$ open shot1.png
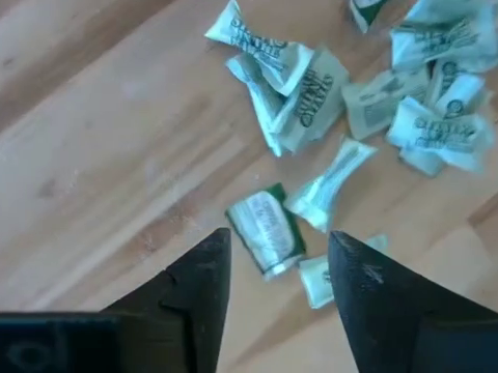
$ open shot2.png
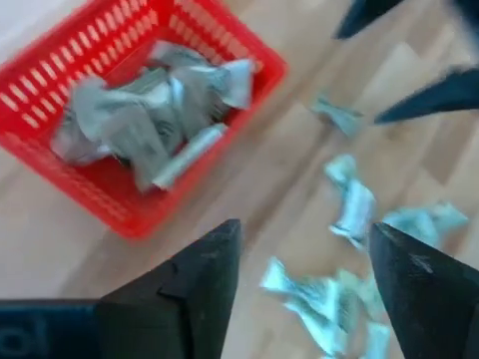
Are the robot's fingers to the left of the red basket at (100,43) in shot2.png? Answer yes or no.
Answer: No.
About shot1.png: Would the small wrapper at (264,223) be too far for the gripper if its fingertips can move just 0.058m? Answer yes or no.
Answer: Yes.
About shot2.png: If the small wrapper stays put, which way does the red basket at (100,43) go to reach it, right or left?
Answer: Right.
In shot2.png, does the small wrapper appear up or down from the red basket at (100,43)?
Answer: Down.
